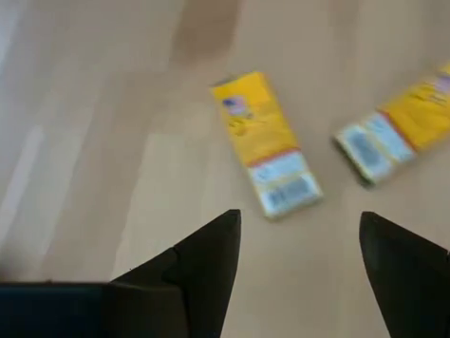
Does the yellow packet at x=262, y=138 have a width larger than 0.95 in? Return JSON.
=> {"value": true}
